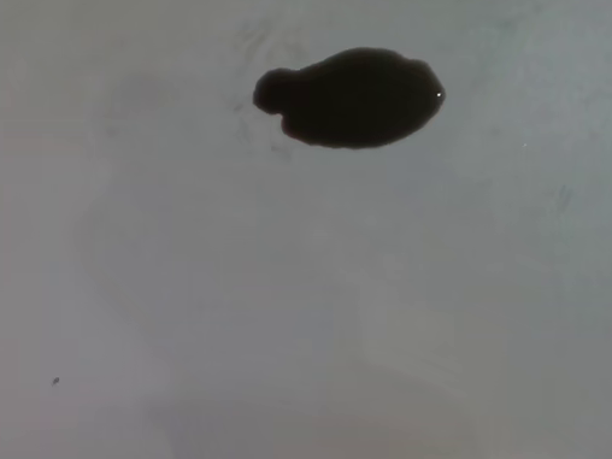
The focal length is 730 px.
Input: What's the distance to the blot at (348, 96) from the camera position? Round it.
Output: roughly 12 inches
